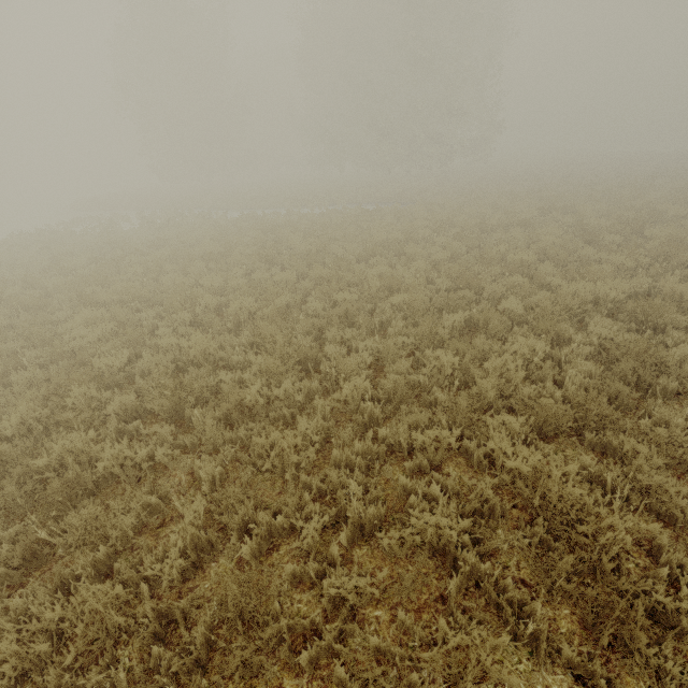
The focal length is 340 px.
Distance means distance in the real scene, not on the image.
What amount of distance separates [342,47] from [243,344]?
34.7 meters

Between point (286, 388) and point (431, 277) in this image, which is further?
point (431, 277)

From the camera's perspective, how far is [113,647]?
2.70 m

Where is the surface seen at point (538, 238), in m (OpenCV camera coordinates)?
(6.41, -3.50, 11.37)

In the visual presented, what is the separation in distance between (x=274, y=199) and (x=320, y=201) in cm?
567

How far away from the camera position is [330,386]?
18.3 ft

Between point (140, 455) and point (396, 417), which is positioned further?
point (396, 417)

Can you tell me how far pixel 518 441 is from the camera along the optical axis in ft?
13.0

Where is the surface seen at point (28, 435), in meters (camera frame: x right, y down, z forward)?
(-4.50, 1.31, 4.91)

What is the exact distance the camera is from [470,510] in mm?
3438

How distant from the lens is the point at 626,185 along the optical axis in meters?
19.2

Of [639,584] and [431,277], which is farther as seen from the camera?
[431,277]

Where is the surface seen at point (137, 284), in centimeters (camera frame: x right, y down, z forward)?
(-597, -172, 992)

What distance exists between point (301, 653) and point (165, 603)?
119cm

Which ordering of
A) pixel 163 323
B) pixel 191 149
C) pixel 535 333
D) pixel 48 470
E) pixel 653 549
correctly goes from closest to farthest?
pixel 653 549 < pixel 48 470 < pixel 535 333 < pixel 163 323 < pixel 191 149

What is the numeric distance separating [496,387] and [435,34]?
34.1 meters

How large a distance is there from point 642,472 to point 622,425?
0.98 m

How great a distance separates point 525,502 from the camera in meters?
3.71

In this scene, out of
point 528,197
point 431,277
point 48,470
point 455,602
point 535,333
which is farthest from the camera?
point 528,197

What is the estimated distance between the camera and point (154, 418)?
5422mm
